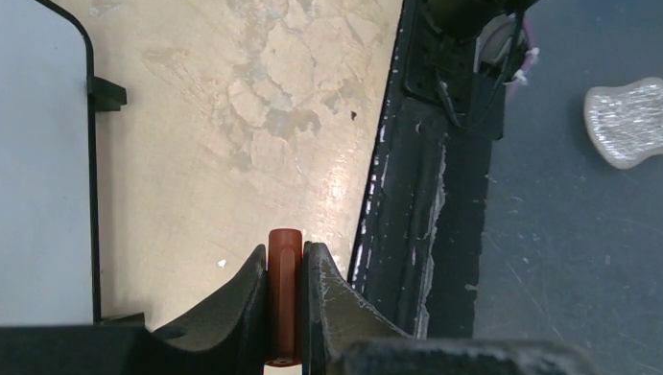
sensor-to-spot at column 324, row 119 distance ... 35.7 centimeters
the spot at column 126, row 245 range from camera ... 28.1 centimeters
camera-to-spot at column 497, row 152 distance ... 40.1 centimeters
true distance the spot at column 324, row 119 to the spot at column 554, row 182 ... 24.0 centimeters
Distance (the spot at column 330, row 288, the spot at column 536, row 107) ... 41.0 centimeters
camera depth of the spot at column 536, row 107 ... 43.3 centimeters
